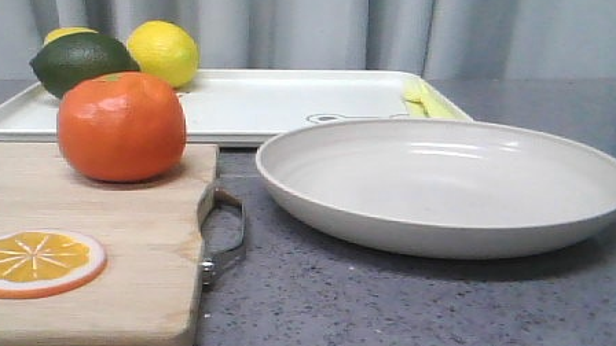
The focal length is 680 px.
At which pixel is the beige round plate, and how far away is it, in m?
(530, 184), 0.406 m
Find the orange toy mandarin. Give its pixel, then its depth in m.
(116, 125), 0.343 m
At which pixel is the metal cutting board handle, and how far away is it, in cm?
(215, 197), 38.0 cm
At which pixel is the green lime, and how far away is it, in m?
(65, 61), 0.575 m
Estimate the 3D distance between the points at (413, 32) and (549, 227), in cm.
50.8
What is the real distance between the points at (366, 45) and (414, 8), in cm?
7.1
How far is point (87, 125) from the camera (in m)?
0.346
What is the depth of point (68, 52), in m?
0.575
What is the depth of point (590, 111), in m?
0.791
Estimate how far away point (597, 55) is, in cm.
76.5
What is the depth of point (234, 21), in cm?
73.9
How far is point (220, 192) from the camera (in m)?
0.382
